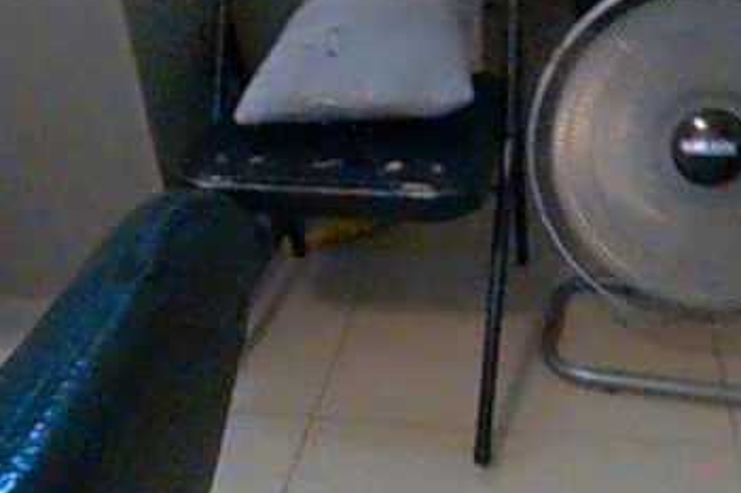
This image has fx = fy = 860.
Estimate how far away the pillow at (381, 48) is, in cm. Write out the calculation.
Real size ≈ 23.7 cm
Opposite edges: (269, 52), (468, 45)
Size in pixels = √((468 − 269)² + (52 − 45)²) = 199 px
Depth = focal length × real size / size in pixels = 860 × 23.7 / 199 = 102.4 cm
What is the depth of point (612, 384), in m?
1.124
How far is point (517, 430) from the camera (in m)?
1.070
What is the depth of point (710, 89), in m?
1.033
